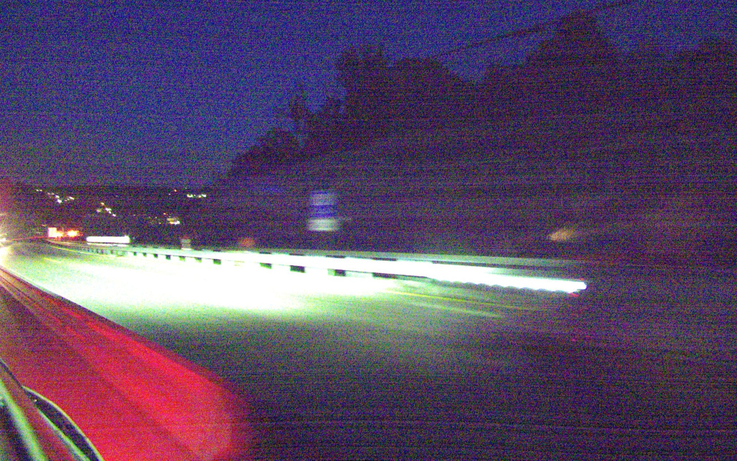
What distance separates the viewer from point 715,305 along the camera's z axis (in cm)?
359

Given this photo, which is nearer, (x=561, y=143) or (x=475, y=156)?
(x=561, y=143)

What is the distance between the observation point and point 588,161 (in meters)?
45.6

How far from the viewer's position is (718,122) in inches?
1561

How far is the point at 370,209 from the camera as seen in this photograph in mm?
66708

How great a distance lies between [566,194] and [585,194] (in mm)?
1961

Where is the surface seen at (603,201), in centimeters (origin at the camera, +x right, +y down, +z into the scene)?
(2728, -304, 4330)

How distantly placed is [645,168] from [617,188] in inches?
127

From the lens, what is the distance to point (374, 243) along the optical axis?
216 ft

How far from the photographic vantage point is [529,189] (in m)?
48.9

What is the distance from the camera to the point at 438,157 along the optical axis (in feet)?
199

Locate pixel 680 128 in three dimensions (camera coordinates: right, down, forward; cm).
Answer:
(4004, -1231, 4822)

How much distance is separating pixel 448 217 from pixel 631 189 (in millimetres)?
22174

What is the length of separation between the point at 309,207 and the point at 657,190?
5697 cm

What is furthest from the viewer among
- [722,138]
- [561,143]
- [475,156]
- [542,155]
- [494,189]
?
[475,156]

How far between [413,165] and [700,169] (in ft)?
118

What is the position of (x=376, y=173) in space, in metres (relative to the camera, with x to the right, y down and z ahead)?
(2.44, -9.51, 67.19)

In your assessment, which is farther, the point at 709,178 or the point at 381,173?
the point at 381,173

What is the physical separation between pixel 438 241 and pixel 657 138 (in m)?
28.0

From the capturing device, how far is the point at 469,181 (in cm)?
5457

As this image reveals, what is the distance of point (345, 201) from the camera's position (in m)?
71.4

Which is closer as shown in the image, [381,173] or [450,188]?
[450,188]

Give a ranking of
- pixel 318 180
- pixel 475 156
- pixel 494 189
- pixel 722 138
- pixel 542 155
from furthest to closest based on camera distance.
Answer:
1. pixel 318 180
2. pixel 475 156
3. pixel 494 189
4. pixel 542 155
5. pixel 722 138
